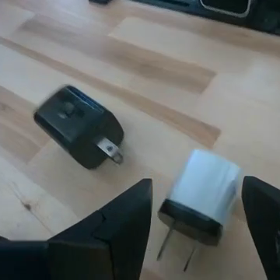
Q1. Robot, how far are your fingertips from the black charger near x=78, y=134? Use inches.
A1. Something like 2.8 inches.

